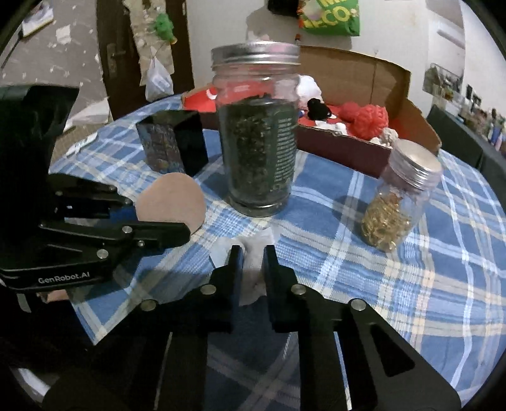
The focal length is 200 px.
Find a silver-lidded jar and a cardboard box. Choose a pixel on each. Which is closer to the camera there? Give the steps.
Silver-lidded jar: at (255, 80), depth ≈ 9.1 cm
Cardboard box: at (347, 76), depth ≈ 32.0 cm
Depths: 9.1 < 32.0
Closer to the camera: silver-lidded jar
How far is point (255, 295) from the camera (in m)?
0.11
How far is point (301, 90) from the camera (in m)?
0.31
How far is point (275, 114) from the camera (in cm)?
10.7
